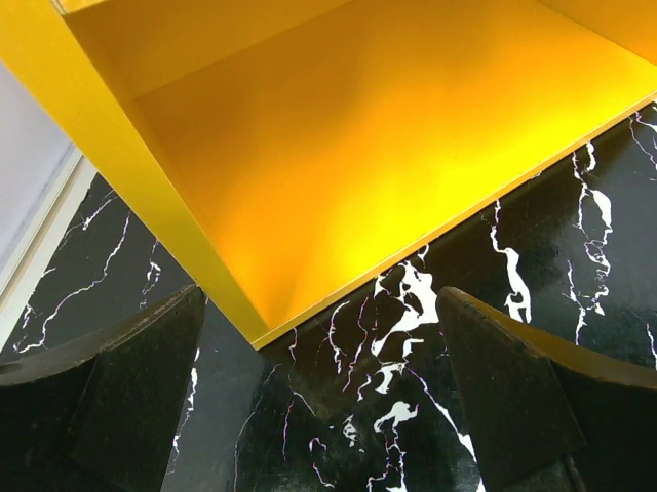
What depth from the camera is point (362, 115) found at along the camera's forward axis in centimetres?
28.0

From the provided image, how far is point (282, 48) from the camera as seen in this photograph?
0.324 m

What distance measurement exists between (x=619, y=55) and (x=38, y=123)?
0.445m

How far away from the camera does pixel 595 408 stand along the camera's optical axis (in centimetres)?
6.7

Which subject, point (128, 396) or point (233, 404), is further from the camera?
point (233, 404)

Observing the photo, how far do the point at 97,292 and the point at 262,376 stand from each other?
119mm

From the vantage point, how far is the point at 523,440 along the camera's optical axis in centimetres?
9.1

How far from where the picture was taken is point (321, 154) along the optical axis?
0.265 m

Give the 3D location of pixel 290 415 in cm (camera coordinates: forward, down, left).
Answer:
(19.8, 8.3, 2.0)

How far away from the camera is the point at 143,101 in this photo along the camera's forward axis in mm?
302

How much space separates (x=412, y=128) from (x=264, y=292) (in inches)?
5.86

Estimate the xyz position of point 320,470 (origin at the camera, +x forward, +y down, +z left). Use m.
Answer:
(0.185, 0.103, 0.004)

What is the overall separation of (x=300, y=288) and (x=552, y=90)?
22.5cm

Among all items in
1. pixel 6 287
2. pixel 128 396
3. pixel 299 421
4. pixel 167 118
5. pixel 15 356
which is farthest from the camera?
pixel 167 118

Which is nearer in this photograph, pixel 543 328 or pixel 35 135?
pixel 543 328

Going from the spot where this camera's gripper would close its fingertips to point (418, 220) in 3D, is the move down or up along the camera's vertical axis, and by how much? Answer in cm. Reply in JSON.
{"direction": "up", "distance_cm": 3.6}

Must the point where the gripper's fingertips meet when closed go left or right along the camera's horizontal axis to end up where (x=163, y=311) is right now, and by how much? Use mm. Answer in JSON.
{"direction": "left", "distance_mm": 48}

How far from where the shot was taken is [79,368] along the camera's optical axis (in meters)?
0.078

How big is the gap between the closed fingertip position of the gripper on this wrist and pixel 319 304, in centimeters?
6.8

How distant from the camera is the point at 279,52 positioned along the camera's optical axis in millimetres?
322

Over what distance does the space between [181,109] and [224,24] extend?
73mm

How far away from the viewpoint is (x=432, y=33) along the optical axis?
32.0 cm

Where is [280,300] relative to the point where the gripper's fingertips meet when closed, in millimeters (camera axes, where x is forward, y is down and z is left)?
(66, 8, 25)

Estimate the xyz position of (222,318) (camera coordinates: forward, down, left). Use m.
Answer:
(0.226, 0.039, 0.061)

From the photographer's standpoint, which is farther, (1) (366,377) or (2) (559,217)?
(2) (559,217)

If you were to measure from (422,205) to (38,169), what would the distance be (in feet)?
0.951

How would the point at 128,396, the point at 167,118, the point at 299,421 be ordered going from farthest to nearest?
the point at 167,118
the point at 299,421
the point at 128,396
